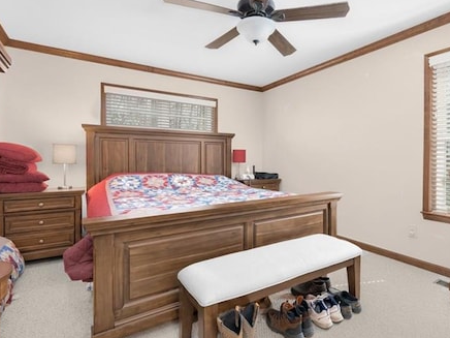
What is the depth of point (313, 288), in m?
2.166
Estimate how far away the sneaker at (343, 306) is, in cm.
196.6
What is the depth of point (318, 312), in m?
1.867
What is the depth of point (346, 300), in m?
2.031
